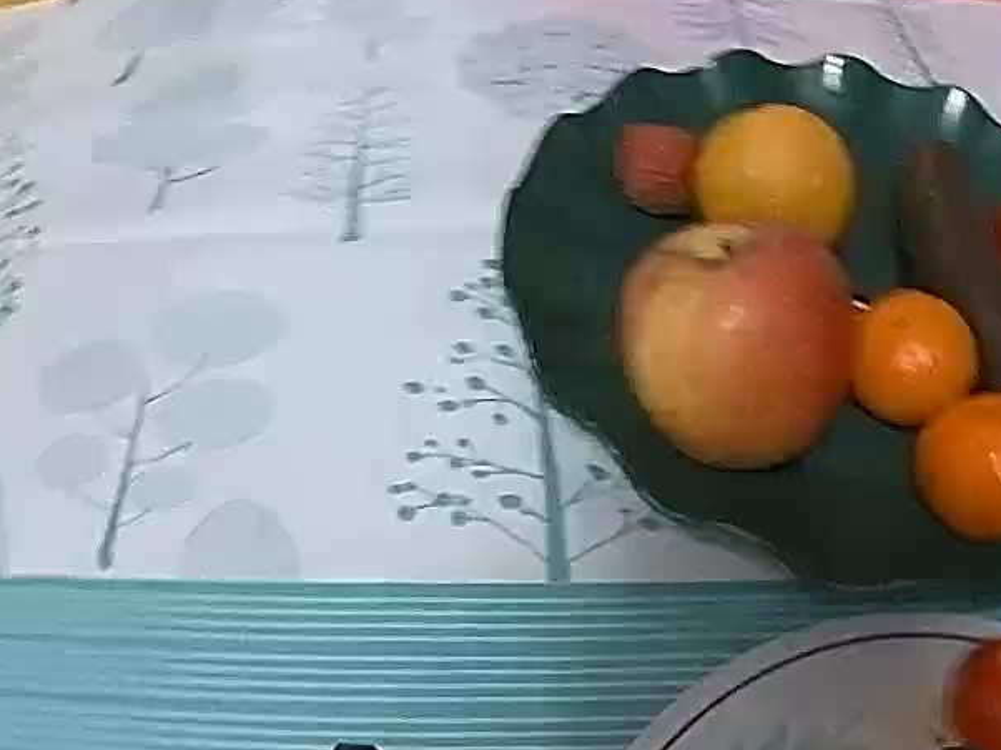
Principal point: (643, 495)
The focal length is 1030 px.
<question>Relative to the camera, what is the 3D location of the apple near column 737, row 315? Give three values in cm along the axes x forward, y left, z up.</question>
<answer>(25.1, -2.3, 4.8)</answer>
